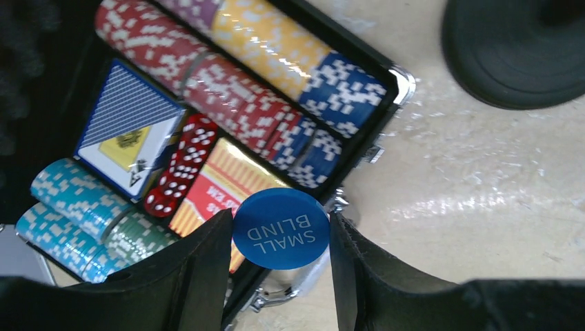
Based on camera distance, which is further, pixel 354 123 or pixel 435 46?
pixel 435 46

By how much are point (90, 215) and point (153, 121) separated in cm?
9.0

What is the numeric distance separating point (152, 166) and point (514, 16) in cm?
26.0

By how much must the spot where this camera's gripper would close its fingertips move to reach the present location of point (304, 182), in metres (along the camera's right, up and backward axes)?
(0.013, 0.015, -0.046)

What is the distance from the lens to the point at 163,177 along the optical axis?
23.1 cm

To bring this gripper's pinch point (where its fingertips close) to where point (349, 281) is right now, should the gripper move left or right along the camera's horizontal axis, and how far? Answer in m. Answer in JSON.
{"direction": "right", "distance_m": 0.023}

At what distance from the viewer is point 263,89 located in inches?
7.57

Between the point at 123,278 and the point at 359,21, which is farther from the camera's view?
the point at 359,21

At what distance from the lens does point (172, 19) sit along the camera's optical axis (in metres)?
0.19

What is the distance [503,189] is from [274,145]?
167mm

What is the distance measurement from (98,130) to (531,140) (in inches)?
12.49

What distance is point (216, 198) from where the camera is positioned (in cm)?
22.5

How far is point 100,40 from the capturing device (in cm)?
20.2

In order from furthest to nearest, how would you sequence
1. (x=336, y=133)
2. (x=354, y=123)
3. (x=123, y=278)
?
(x=336, y=133)
(x=354, y=123)
(x=123, y=278)

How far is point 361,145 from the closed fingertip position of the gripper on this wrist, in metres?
0.07

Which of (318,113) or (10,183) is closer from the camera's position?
(318,113)

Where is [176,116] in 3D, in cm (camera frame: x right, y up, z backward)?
(-8.7, 3.8, -21.4)

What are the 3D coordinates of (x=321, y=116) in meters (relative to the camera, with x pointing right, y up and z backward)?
(0.015, 0.032, -0.185)

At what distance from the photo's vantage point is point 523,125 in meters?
0.20

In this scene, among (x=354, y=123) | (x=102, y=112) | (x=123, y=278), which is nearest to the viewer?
(x=123, y=278)

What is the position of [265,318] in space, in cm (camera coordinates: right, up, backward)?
(-3.0, -14.2, -27.9)

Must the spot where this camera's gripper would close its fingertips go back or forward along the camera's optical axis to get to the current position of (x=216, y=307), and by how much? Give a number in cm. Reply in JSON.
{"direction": "back", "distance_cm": 4.2}

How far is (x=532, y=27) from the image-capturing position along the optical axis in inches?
6.69

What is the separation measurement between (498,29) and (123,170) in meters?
0.28

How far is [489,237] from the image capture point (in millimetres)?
221

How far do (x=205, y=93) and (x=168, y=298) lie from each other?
0.14 metres

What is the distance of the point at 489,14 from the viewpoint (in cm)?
17.4
